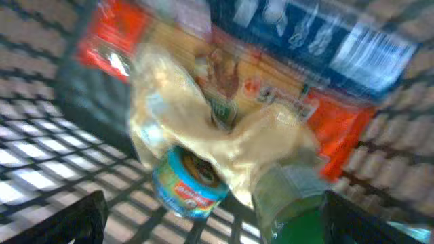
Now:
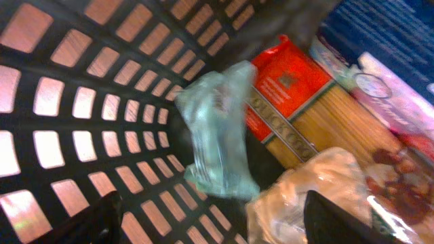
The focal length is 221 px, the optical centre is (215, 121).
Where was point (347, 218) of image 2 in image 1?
on the gripper
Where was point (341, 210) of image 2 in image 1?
on the gripper
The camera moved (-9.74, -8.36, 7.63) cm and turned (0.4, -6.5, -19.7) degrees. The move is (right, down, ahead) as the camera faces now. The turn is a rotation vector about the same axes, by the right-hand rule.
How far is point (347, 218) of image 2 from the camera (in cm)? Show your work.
Match in image 1: it moves with the camera, so can't triangulate
Estimated depth ~ 6.9 cm
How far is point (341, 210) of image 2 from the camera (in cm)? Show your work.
Match in image 1: it moves with the camera, so can't triangulate
Estimated depth ~ 7.4 cm
